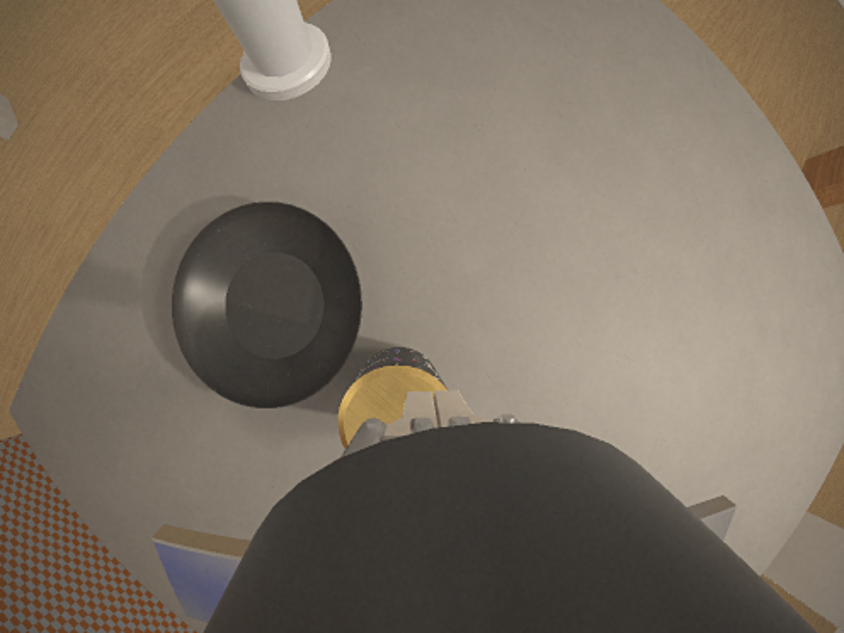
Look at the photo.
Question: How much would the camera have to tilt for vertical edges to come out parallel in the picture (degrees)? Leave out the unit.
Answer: 87

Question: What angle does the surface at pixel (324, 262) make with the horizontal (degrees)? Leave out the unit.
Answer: 39

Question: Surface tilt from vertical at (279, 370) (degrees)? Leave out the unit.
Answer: 52

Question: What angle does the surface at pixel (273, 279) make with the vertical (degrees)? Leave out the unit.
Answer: 90

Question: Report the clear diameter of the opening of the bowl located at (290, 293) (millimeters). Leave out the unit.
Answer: 159

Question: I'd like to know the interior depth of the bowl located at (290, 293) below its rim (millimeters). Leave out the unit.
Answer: 34

